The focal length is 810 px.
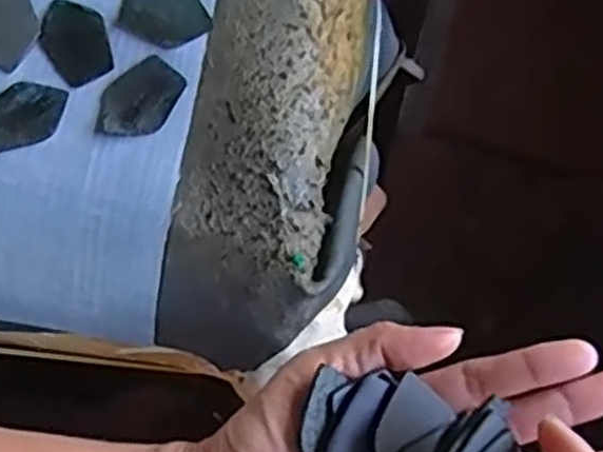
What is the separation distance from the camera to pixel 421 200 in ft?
4.06

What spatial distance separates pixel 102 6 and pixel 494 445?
0.34 m

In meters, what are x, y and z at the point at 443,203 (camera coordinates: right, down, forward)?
(0.208, -0.032, 1.228)

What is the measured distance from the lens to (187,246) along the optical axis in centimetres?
45.8

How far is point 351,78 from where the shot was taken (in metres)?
0.53

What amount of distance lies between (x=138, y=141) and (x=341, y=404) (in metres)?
0.22

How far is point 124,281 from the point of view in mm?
467

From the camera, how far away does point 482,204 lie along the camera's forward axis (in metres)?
1.21

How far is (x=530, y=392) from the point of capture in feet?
1.03

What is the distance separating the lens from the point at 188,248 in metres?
0.46

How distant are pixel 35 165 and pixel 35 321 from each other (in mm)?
112

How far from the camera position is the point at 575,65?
133.0cm

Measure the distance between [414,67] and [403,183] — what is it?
38.7cm

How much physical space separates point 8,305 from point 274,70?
22.3cm

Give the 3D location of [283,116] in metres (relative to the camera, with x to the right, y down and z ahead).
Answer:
(-0.012, -0.063, 0.470)

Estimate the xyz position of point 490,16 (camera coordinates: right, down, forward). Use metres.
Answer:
(0.304, -0.340, 1.361)

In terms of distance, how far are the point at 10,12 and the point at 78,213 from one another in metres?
0.13

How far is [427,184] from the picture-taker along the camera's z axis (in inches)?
48.70
